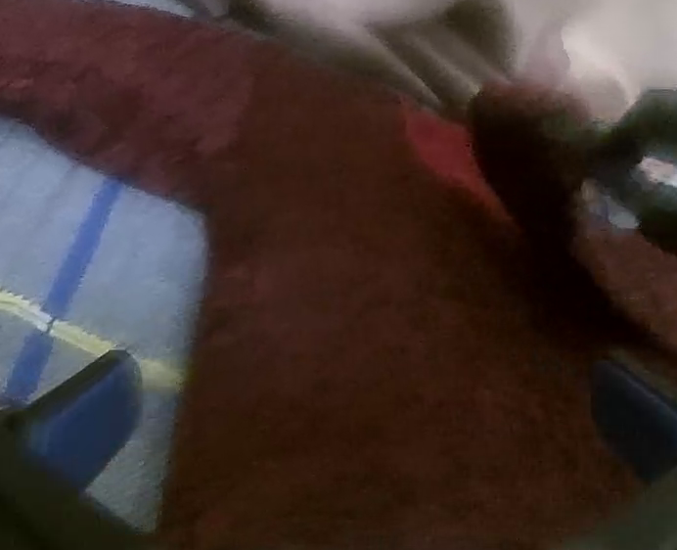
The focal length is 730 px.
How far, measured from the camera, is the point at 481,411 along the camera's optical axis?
0.29m

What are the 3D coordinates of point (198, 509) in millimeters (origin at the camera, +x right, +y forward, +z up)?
(-41, 203, -69)

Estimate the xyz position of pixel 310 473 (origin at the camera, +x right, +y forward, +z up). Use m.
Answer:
(-0.009, 0.226, -0.063)

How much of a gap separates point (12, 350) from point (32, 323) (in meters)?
0.01

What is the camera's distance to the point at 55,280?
0.25 meters

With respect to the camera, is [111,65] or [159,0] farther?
[159,0]

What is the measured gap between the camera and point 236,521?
20.1 cm

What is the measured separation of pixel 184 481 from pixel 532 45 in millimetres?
485

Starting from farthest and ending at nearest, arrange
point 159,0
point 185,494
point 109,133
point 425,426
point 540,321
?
point 159,0 > point 540,321 > point 109,133 > point 425,426 > point 185,494

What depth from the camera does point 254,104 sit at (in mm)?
408

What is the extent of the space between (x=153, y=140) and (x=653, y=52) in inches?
19.56

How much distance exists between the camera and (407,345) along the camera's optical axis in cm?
30.2

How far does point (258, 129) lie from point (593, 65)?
0.36 meters

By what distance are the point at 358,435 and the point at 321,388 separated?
0.073ft

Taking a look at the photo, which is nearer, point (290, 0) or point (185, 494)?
point (185, 494)

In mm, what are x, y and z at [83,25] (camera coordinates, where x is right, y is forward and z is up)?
(-140, 364, 132)

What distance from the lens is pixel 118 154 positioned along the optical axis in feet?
1.03

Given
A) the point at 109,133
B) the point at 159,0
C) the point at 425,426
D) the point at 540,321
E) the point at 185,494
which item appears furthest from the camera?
the point at 159,0

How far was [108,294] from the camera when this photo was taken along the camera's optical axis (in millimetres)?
261

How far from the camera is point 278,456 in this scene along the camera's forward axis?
0.23m

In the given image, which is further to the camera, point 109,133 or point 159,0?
point 159,0

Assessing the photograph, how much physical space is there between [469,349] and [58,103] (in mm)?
212

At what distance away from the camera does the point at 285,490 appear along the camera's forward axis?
216 millimetres
